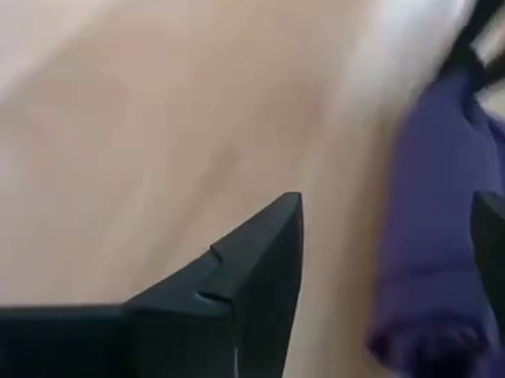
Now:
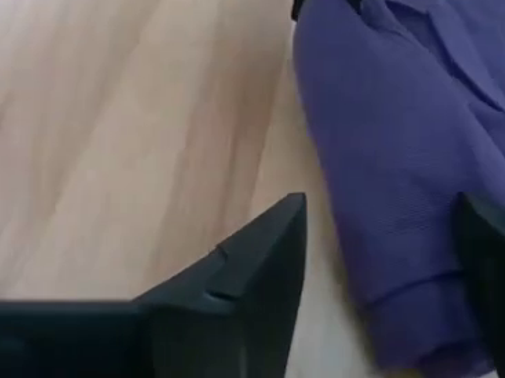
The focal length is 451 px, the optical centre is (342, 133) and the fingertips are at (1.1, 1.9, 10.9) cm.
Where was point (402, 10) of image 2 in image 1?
[497, 133]
